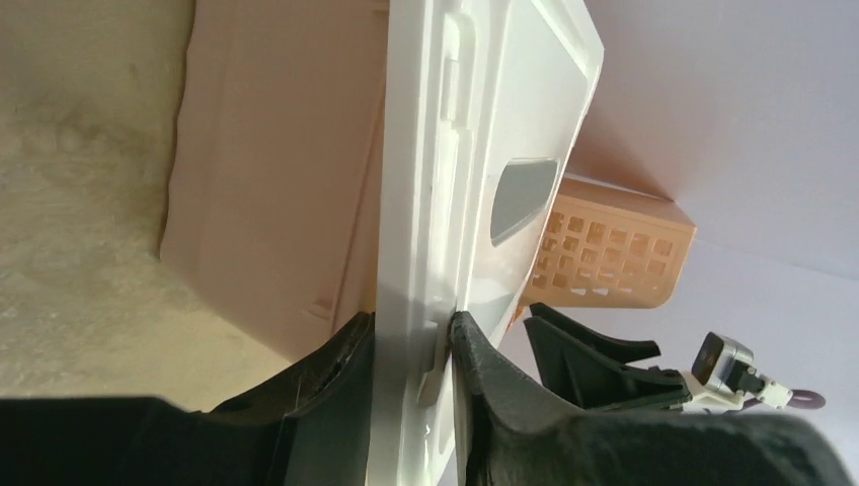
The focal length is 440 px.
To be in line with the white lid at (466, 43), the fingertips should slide 0.6 in to the right.
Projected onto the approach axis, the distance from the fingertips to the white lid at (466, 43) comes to 1.3 in.
